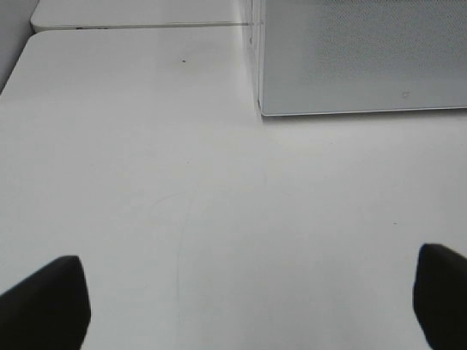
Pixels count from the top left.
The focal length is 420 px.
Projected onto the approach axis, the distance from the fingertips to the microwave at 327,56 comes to 40 cm.
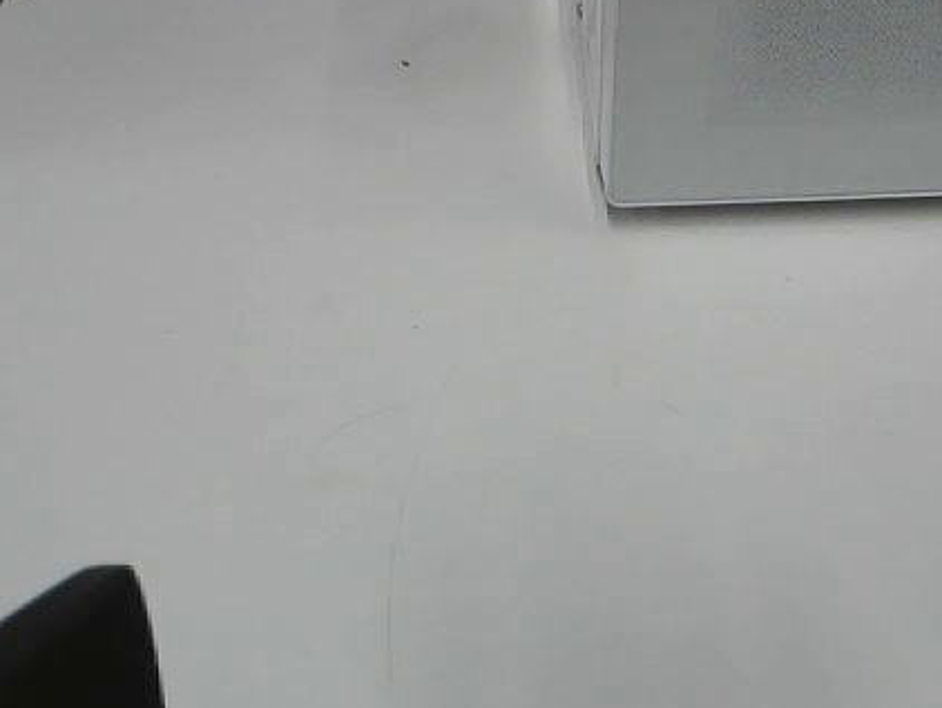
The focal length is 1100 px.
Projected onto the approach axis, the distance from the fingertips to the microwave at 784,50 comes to 39 cm.
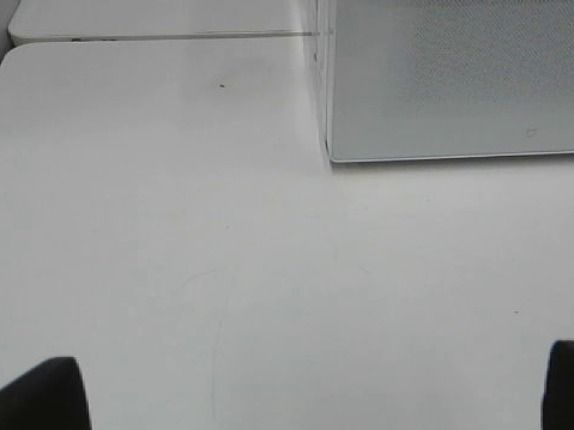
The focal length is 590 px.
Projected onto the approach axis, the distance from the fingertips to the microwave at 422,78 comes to 40 cm.
